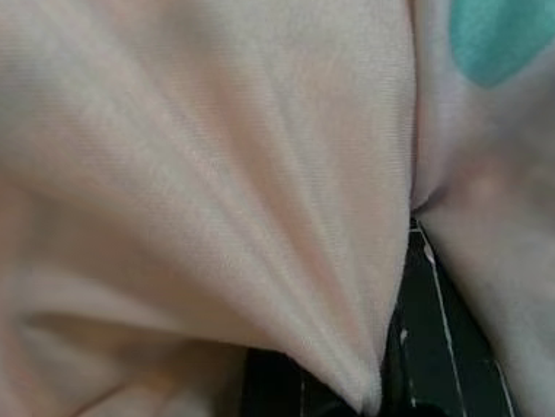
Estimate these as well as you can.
- Check whether the distance from the camera to the spot at 408,34 exceeds 40 millimeters. (Y/N)
- Y
- Find the real distance, not the image one, between the spot at 48,61 and the spot at 472,35. Roughly is fine.
- Roughly 51 millimeters.
- how far is the spot at 408,34 from the spot at 255,236 in real life
Roughly is fine.
- 32 millimeters
- What's the range from the camera to the spot at 130,248? Roughly is fine.
- Close to 69 millimeters.
- how far the spot at 130,248 from the spot at 262,73
Roughly is fine.
- ~25 millimeters
